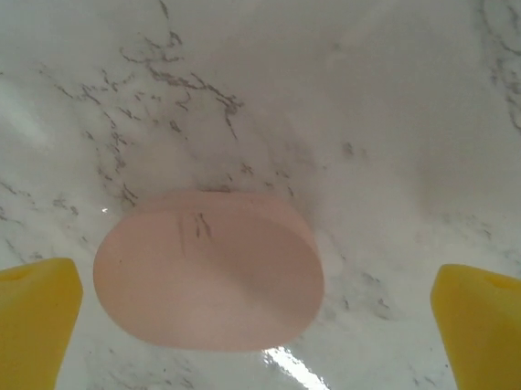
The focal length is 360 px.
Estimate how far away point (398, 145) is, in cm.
10.2
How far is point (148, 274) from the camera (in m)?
0.09
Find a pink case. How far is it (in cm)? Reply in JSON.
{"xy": [209, 267], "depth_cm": 9.1}
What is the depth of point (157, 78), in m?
0.10
